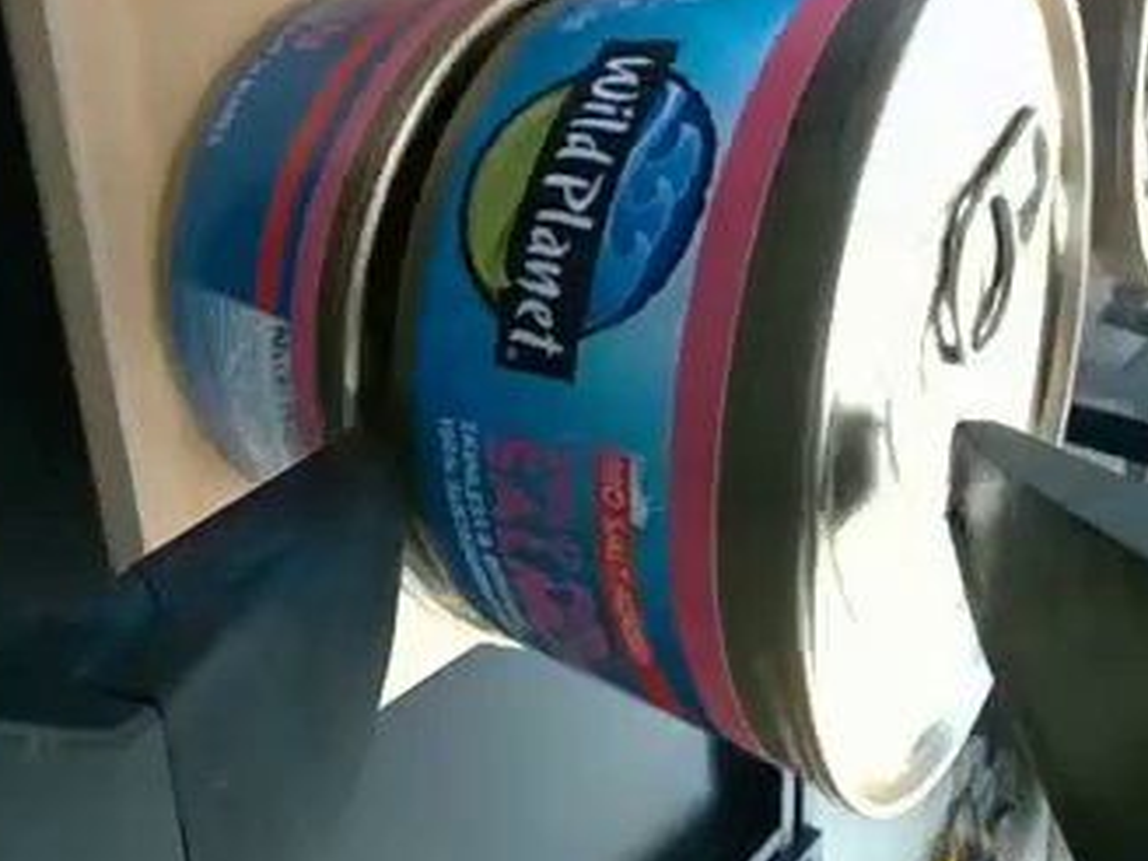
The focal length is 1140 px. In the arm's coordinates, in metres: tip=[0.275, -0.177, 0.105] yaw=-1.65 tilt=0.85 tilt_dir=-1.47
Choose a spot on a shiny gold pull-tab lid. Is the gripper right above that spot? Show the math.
Shiny gold pull-tab lid: pixel (915, 414)
Spot straight below the gripper: (696, 473)
Error right in the picture ≈ 0.017 m
Error up in the picture ≈ 0.004 m
Picture right, in the arm's axes = (cos(yaw), sin(yaw)) = (cos(-1.65), sin(-1.65)) = (-0.079, -0.997)
Picture up, in the arm's axes = (-sin(yaw), cos(yaw)) = (0.997, -0.079)
Move = error right * picture right + error up * picture up = 0.017 * (-0.079, -0.997) + 0.004 * (0.997, -0.079) = (0.003, -0.017) m
Goal = tip + move = (0.275, -0.177) + (0.003, -0.017) = (0.278, -0.194) m
Distance to move = sqrt(0.003^2 + (-0.017)^2) = 0.017 m
Lined up (within 0.02 m)? 0.017 < 0.02, so yes
